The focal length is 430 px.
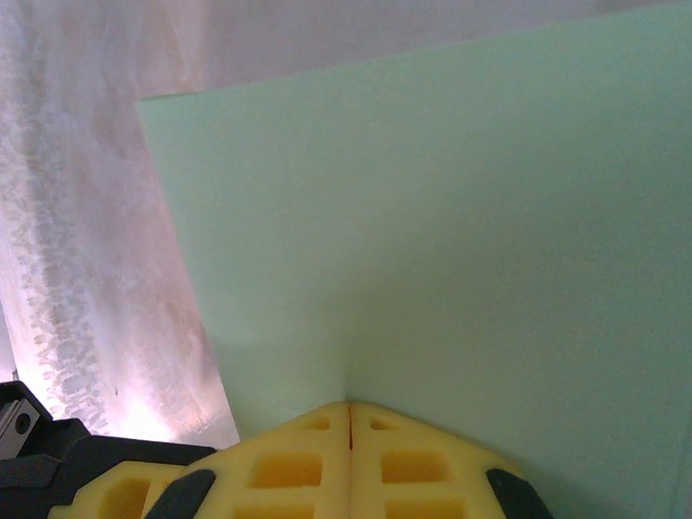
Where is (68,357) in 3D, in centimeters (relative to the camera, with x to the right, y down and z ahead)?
(-19.6, 6.6, 29.8)

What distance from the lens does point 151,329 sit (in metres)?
0.17

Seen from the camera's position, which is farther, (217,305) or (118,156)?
(118,156)

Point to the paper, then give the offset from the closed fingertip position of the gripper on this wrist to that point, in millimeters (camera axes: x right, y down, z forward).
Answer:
(465,216), offset (17, -42, -30)

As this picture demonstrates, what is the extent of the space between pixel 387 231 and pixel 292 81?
3.4 cm

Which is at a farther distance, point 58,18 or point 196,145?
point 58,18

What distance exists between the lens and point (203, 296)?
123 millimetres

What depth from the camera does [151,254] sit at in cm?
15.4

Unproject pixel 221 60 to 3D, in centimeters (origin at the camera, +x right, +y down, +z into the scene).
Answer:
(-3.0, -4.8, 10.0)

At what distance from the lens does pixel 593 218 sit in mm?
52

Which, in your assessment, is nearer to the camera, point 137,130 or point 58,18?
point 137,130

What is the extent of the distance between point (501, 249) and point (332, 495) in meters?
0.04

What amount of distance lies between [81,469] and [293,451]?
0.07 metres

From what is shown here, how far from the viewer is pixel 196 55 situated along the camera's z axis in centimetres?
10.7

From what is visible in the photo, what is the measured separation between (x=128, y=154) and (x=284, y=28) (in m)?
0.09

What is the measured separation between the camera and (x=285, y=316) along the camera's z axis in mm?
99

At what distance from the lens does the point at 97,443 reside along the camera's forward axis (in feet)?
0.37

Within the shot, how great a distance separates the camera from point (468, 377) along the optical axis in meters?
0.07
